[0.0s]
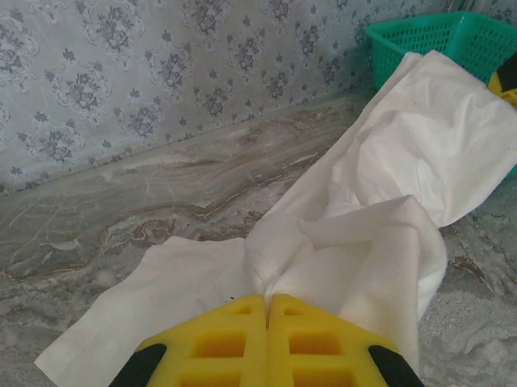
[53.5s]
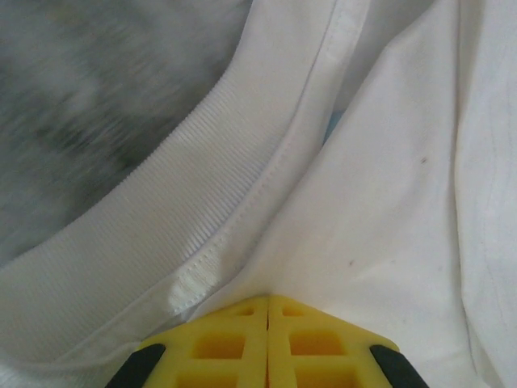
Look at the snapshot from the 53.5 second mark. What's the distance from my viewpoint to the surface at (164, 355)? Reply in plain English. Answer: 0.061m.
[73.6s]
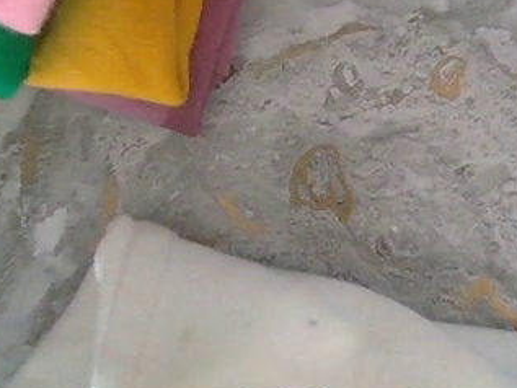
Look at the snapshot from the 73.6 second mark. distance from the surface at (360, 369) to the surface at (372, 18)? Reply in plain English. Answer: It's about 0.071m.
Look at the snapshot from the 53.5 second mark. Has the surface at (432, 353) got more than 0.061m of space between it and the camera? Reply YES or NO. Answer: YES.
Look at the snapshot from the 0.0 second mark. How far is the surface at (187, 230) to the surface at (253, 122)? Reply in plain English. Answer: Close to 0.235m.
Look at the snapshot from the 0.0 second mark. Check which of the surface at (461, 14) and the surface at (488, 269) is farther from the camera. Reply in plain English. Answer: It's the surface at (461, 14).
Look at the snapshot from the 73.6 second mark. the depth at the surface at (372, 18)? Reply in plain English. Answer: 0.132m or so.
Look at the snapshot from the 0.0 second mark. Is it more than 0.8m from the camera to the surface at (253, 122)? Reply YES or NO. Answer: NO.
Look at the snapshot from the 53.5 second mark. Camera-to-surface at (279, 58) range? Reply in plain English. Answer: That's 0.094m.
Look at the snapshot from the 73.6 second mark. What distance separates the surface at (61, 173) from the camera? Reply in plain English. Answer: I'd estimate 0.142m.
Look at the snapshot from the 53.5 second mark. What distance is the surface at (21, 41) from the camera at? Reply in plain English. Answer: It's about 0.067m away.
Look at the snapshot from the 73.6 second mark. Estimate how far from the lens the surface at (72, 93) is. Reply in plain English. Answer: Approximately 0.134m.
